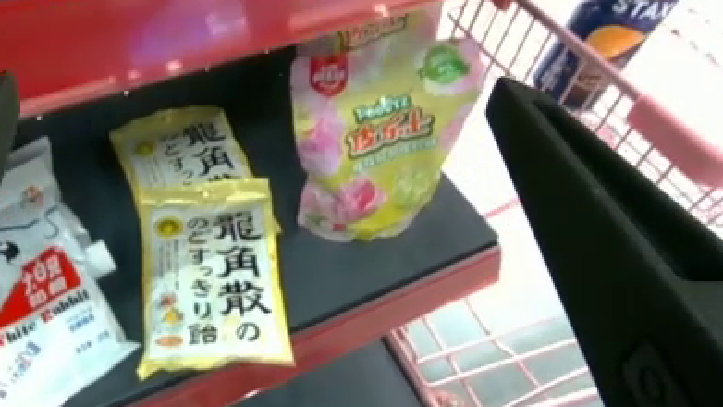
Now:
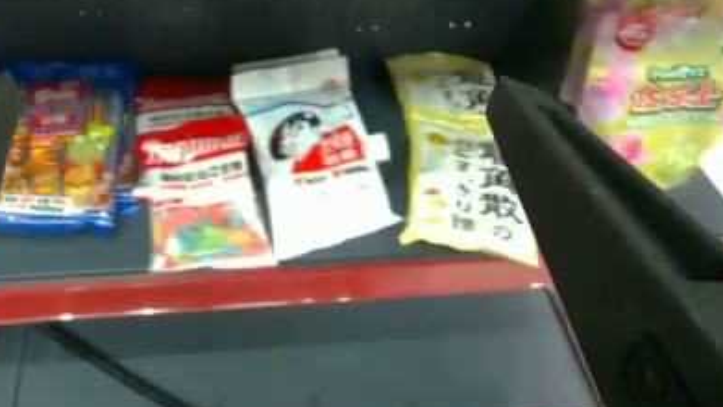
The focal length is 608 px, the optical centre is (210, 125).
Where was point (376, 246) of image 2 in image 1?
[110, 392]
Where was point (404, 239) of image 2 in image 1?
[142, 373]
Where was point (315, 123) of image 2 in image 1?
[12, 254]
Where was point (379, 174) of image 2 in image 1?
[103, 296]
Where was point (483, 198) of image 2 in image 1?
[224, 292]
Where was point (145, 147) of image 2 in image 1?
out of view
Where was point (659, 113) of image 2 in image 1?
[379, 151]
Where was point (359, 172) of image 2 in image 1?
[74, 306]
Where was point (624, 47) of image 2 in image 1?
[323, 92]
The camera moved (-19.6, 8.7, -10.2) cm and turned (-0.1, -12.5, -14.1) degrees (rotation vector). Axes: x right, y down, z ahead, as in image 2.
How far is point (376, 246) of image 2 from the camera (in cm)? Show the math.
Same point in image 1: (110, 392)
Lens distortion: small
With the camera's turn undone = (110, 392) rotated by (0.1, 12.5, 14.1) degrees = (182, 369)
Disparity in x = 182 - 376 = -194 px
Pixels from centre = 182 - 210 = -28 px
Depth = (focal length * move right - pixels from centre * move ahead) / disparity = (608 * (-19.6) - (-28) * (-10.2)) / (-194) = (-11916.8 - 285.6) / (-194) = -12202.4 / (-194) = 62.9 cm
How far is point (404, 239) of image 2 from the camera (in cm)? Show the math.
Same point in image 1: (142, 373)
Lens distortion: small
With the camera's turn undone = (142, 373) rotated by (0.1, 12.5, 14.1) degrees = (216, 361)
Disparity in x = 216 - 404 = -188 px
Pixels from centre = 216 - 210 = 6 px
Depth = (focal length * move right - pixels from centre * move ahead) / disparity = (608 * (-19.6) - 6 * (-10.2)) / (-188) = (-11916.8 - (-61.2)) / (-188) = -11855.6 / (-188) = 63.1 cm
